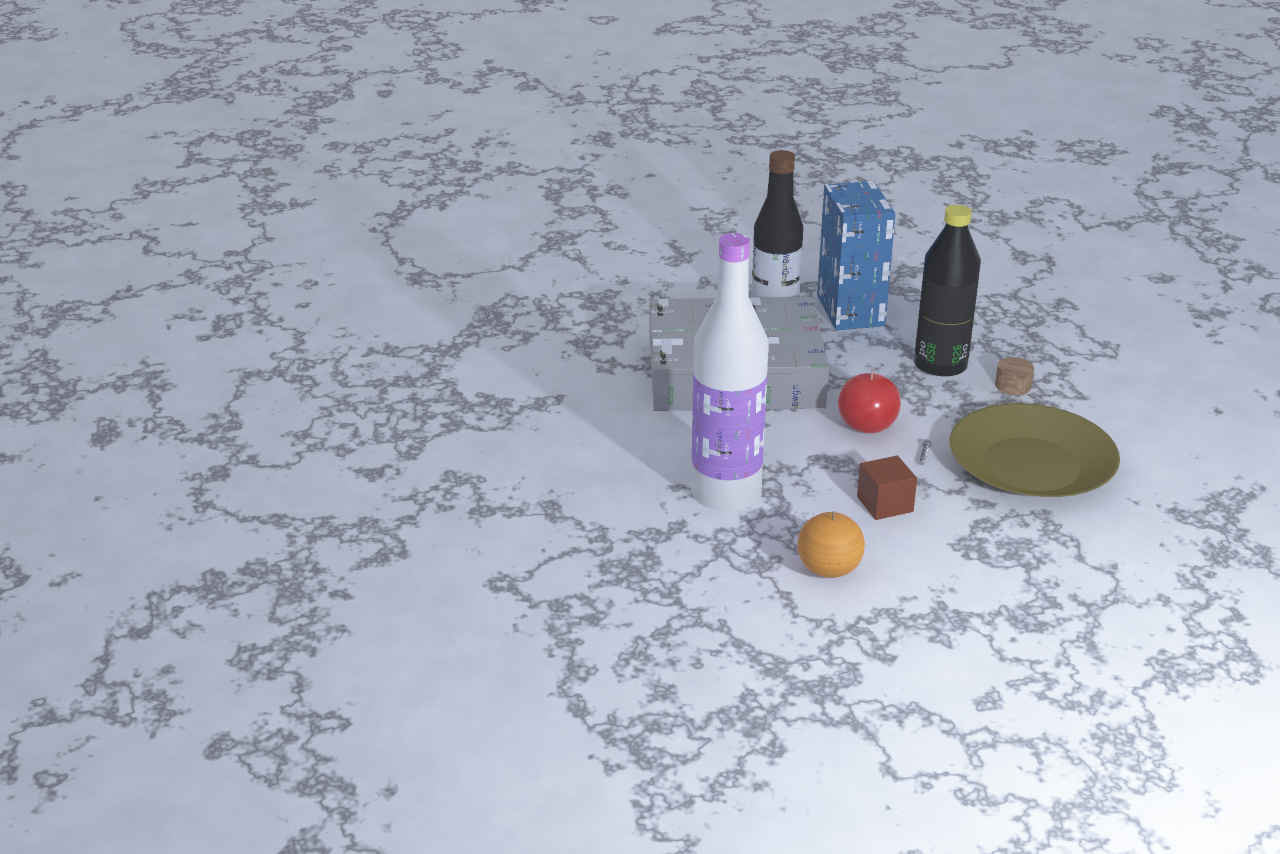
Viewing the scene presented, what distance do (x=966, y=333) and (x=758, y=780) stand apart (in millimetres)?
728

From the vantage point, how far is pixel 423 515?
5.626 ft

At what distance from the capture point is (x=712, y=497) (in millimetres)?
1715

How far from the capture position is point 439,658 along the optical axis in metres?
1.526

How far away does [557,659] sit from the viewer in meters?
1.525

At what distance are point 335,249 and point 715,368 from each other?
0.797 m

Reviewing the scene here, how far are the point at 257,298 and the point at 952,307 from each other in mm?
889

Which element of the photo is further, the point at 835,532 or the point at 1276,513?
the point at 1276,513

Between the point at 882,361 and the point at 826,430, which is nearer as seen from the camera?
the point at 826,430

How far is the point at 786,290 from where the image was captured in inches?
78.37

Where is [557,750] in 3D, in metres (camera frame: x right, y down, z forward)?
(-0.072, 0.284, 1.425)

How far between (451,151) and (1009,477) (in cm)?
111.8

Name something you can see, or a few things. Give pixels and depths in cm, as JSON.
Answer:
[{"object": "cylinder", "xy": [1014, 376], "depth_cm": 189.6}, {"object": "box", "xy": [855, 255], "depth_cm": 198.1}]

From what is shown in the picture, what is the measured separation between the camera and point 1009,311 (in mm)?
2077

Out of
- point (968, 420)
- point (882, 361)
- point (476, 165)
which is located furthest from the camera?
point (476, 165)

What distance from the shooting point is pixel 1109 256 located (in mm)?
2203

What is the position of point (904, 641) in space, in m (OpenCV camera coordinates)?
(0.252, 0.204, 1.545)

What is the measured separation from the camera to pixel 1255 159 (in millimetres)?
2466
